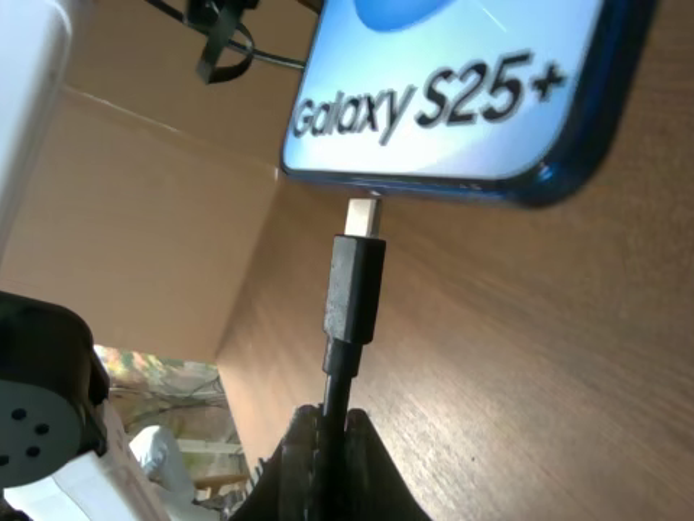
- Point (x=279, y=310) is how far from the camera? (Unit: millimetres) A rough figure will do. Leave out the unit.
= 705
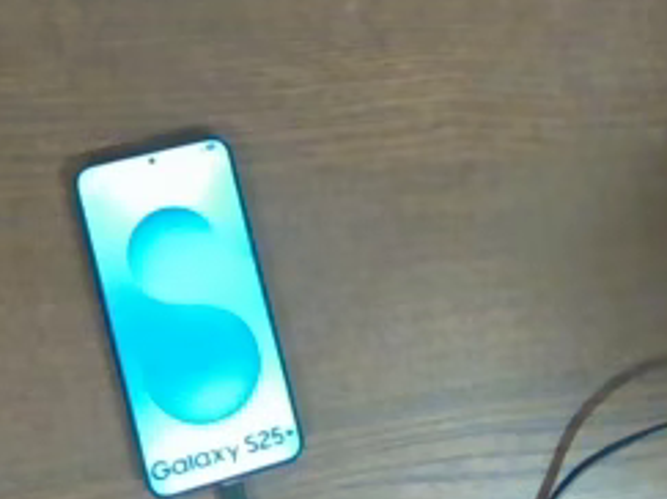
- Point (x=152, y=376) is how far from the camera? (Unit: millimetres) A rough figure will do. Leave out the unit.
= 414
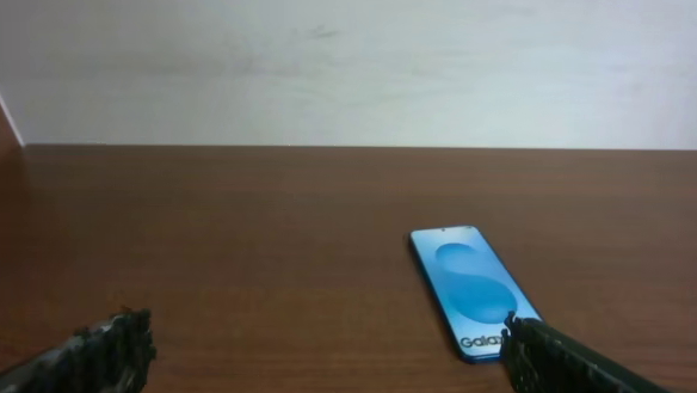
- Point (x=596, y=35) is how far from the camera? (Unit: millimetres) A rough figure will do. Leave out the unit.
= 538
